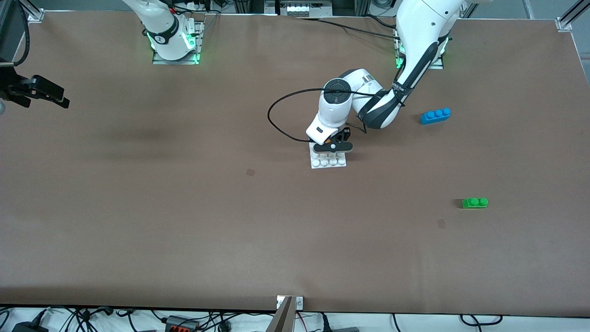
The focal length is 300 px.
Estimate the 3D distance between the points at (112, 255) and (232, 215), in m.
0.41
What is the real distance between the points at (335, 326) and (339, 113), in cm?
66.4
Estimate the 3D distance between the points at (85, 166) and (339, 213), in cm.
95.3
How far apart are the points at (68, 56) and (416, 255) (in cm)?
159.0
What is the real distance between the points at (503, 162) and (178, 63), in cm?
134.7
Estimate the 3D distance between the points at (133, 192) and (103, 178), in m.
0.14
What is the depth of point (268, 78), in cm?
123.6
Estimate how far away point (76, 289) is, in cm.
97.8
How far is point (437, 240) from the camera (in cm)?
102.6
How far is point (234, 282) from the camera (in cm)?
98.5
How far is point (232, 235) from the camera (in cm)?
103.7
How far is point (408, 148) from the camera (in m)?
1.14
